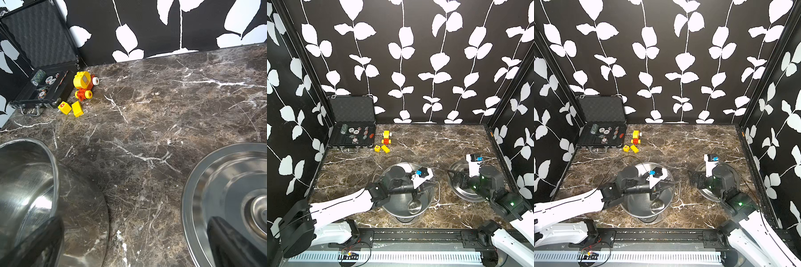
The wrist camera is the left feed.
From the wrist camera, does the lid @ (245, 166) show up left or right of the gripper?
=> Looks like right.
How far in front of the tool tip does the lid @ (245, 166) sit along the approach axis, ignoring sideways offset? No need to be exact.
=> About 17 cm, forward only.
